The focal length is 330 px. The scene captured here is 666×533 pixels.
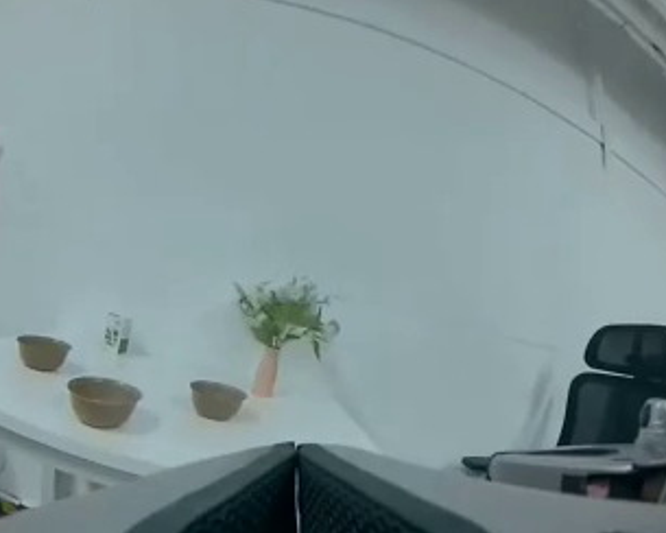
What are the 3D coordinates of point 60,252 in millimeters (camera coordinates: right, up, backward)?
(-870, 54, -850)

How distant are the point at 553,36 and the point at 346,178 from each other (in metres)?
1.681

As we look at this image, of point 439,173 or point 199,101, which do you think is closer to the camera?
point 199,101

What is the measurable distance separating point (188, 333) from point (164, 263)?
0.229m

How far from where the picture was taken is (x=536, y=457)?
192mm

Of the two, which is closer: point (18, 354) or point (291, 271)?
point (18, 354)

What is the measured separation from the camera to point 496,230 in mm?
1224

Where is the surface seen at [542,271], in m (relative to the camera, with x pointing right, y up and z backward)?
(0.864, -0.017, -1.262)

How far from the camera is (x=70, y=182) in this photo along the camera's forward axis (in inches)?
34.62

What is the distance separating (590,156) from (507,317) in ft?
3.352

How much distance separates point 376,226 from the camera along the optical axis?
110.6 cm

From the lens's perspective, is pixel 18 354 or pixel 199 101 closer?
pixel 18 354

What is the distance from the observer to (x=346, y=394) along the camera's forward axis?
1.015 meters

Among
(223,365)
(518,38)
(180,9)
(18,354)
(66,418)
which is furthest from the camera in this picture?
(518,38)

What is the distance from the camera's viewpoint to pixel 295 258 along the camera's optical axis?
102.7cm

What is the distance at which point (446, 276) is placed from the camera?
3.763 ft

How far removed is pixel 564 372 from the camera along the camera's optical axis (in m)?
1.245

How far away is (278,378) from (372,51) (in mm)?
1273

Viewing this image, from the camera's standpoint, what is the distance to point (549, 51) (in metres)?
1.499

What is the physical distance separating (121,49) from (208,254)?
0.886 metres

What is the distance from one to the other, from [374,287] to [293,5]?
46.16 inches

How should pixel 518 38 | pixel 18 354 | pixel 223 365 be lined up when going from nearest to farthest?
pixel 18 354
pixel 223 365
pixel 518 38

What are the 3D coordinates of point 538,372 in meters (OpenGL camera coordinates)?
(0.838, -0.418, -1.208)
